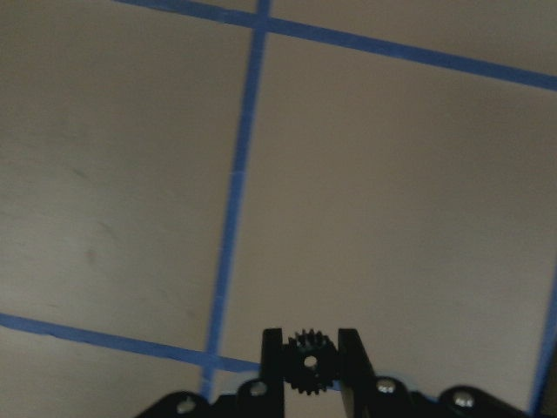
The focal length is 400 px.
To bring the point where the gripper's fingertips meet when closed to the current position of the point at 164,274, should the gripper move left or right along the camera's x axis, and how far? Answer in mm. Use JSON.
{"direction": "left", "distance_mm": 95}

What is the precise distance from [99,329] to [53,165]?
0.402 ft

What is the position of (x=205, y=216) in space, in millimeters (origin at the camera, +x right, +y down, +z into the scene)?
(-53, 5, 287)

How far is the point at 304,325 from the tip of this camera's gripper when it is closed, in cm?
13.8

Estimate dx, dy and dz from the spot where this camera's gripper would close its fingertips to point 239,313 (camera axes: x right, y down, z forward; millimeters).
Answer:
(-41, 19, 134)

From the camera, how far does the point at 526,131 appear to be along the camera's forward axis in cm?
28.3

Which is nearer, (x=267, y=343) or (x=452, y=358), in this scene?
(x=267, y=343)

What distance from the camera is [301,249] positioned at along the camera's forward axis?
29.0cm

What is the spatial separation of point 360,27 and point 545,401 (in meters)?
0.305

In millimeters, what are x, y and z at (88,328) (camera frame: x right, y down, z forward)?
(-140, 87, 295)

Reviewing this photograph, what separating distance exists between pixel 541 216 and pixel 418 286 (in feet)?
0.332

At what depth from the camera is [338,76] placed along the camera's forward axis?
0.278 meters

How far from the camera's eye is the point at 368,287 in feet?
0.960

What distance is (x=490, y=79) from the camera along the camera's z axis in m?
0.278

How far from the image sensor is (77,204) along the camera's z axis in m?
0.286

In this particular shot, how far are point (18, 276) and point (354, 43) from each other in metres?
0.289

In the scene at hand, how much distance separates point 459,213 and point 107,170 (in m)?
0.251

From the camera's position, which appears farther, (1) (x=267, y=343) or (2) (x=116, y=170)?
(2) (x=116, y=170)

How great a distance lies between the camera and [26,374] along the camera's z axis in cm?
29.8

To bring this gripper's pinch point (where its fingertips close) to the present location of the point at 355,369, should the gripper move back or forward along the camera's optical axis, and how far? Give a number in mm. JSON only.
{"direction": "back", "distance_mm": 34}

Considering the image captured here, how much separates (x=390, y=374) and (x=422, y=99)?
19.9 cm

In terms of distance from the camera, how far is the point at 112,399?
0.300m

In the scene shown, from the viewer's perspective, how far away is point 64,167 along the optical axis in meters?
0.284

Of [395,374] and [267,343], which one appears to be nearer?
[267,343]

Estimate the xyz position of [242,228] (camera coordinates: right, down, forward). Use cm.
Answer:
(-2.7, 1.4, 28.8)
